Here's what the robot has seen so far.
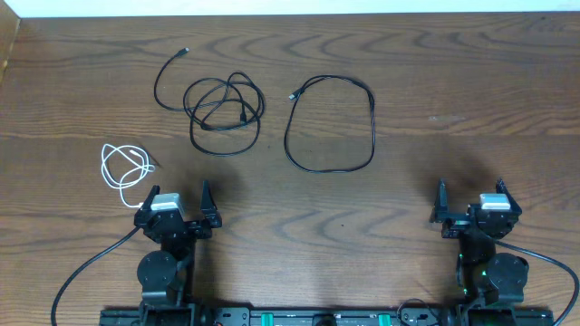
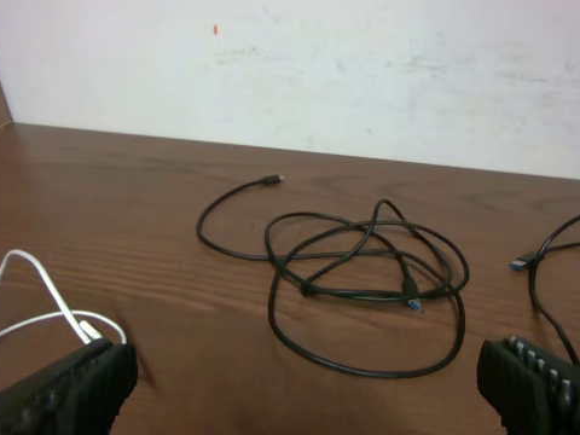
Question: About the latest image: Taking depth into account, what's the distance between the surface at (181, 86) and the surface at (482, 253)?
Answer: 47.9 cm

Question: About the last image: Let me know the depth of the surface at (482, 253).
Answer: 40.5 cm

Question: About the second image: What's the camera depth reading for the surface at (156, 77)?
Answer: 60.1 cm

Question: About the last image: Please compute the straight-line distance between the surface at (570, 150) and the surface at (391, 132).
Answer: 26.7 cm

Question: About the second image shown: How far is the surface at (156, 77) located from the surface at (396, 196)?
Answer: 39.8 cm

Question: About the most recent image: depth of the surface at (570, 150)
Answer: 55.4 cm

